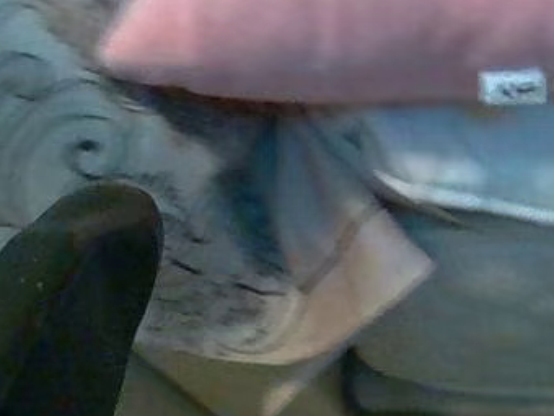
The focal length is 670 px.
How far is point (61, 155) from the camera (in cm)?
32.2
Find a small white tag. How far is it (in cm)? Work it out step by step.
Position in the image: (510, 88)
Opposite edges: (479, 89), (546, 86)
Size in the image = sqrt((546 - 479)^2 + (89 - 86)^2) = 67 px
True size: about 3.4 cm
Depth = focal length * true size / size in the image = 670 * 3.4 / 67 = 34.0 cm
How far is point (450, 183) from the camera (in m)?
0.403
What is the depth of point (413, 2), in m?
0.329
